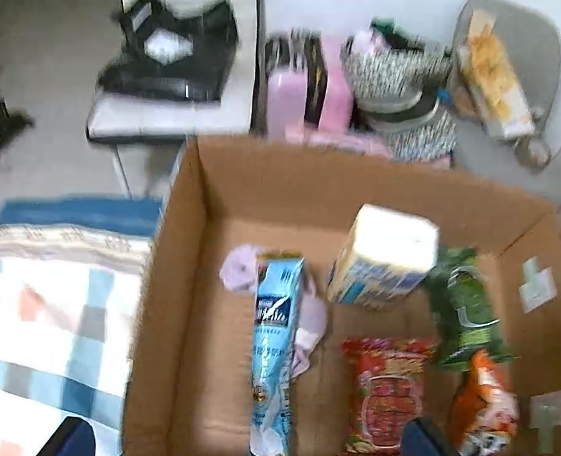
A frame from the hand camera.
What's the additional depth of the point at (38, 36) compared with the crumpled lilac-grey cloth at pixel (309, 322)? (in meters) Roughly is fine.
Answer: 1.69 m
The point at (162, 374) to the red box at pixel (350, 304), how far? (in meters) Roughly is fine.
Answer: I can't see the red box here.
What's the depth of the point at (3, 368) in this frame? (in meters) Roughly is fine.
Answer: 0.27 m
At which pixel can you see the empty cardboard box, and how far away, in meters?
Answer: I don't see the empty cardboard box anywhere in the frame.
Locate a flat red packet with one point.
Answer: (384, 396)
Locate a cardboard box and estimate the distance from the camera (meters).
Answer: (550, 322), 0.27 m
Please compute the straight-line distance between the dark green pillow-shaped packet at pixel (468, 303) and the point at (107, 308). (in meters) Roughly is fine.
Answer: 0.31 m
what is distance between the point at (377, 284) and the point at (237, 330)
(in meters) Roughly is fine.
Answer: 0.12 m
